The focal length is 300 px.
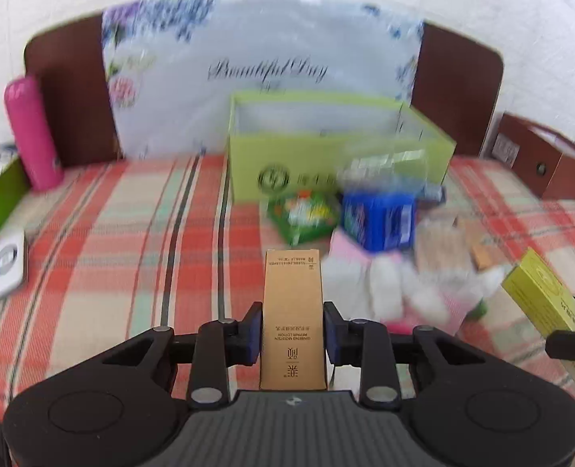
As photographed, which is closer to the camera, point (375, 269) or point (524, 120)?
point (375, 269)

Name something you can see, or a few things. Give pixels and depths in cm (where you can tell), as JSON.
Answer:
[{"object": "small green pack", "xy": [303, 213], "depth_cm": 31.0}, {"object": "brown box", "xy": [548, 166]}, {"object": "open green box", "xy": [329, 154], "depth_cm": 31.2}, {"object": "slim tan box", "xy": [292, 301], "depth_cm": 13.5}, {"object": "blue pack", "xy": [379, 217], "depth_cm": 25.7}, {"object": "pink bottle", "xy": [30, 134]}]

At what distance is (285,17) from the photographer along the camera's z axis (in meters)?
0.330

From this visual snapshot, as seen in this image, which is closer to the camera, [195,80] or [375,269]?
[375,269]

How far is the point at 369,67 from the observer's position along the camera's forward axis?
393 millimetres

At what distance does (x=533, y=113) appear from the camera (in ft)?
1.607

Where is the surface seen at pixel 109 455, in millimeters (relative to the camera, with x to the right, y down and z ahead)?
(-34, 42, 36)

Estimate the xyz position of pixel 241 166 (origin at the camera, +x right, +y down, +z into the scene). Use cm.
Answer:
(-4.9, -7.1, 31.0)

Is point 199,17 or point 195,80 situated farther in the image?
point 195,80

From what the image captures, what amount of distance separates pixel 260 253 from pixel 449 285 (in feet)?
0.602

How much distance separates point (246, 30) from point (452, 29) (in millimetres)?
343

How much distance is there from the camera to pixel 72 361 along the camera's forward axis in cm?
18.4

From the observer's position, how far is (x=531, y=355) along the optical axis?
0.206 metres

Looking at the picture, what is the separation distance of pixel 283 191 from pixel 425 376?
288 mm

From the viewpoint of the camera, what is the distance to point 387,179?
0.862 feet

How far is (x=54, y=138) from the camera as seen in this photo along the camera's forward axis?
0.372 meters

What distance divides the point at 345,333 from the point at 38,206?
0.461 m

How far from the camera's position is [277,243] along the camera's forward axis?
30.4cm
